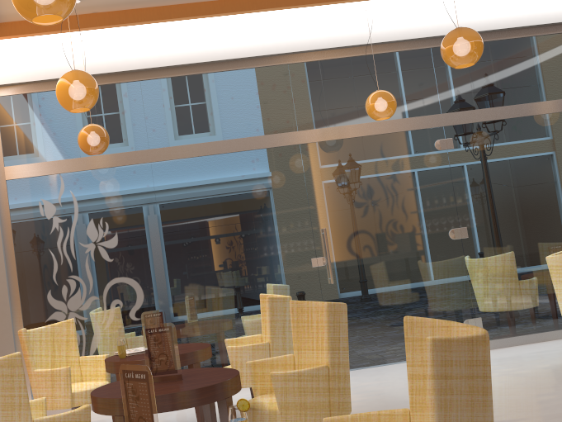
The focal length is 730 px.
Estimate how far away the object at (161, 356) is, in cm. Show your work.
Opposite edges: (158, 327), (167, 381)
True size ≈ 31.9 cm
Apparent size = √((167 - 158)² + (381 - 327)²) = 55 px
Depth = focal length × true size / apparent size = 730 × 31.9 / 55 = 423.4 cm
